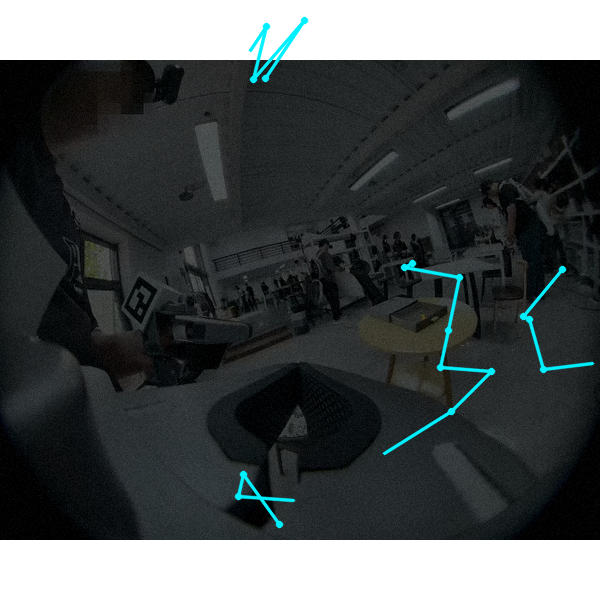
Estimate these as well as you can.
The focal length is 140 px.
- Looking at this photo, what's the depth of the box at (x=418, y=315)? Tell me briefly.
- Close to 0.60 meters.
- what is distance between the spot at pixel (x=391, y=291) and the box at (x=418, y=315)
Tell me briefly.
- ~3.38 meters
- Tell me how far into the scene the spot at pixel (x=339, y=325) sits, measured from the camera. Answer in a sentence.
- It's 2.68 meters away.
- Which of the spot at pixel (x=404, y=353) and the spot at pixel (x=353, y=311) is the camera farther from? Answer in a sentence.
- The spot at pixel (x=353, y=311) lies farther out.
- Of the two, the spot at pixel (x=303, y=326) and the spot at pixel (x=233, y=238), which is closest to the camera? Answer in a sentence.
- The nearer one is the spot at pixel (x=303, y=326).
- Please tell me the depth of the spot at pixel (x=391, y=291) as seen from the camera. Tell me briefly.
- Estimated at 3.44 meters.
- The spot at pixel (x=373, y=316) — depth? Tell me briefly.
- Approximately 0.79 meters.
